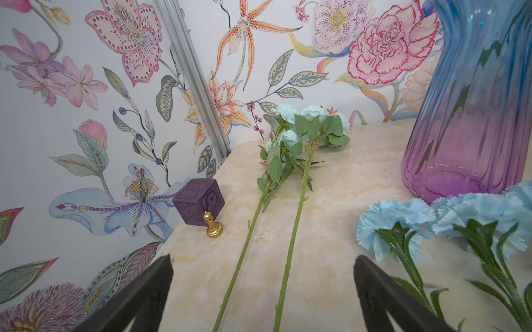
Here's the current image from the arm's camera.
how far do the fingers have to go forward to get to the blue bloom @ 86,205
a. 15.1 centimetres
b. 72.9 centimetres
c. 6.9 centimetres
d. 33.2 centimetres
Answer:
a. 15.1 centimetres
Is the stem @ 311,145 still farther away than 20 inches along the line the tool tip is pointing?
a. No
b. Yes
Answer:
a. No
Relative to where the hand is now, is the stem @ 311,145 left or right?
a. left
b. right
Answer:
b. right
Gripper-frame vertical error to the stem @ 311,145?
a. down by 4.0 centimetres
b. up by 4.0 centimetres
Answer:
a. down by 4.0 centimetres
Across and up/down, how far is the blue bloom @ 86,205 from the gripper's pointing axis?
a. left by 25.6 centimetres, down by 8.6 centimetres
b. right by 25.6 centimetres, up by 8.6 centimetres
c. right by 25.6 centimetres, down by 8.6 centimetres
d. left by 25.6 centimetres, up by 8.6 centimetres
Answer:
a. left by 25.6 centimetres, down by 8.6 centimetres
